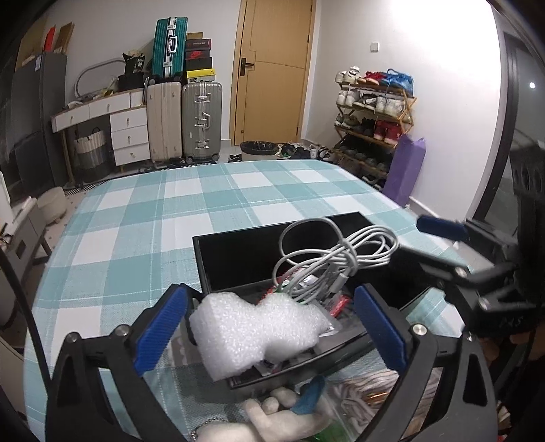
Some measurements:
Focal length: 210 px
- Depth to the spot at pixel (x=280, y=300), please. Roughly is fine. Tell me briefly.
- 0.12 metres from the camera.
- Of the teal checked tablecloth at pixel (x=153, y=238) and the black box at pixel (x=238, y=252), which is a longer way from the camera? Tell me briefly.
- The teal checked tablecloth is deeper.
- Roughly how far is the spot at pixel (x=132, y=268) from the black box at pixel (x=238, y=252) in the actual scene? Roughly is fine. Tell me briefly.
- I get 0.15 metres.
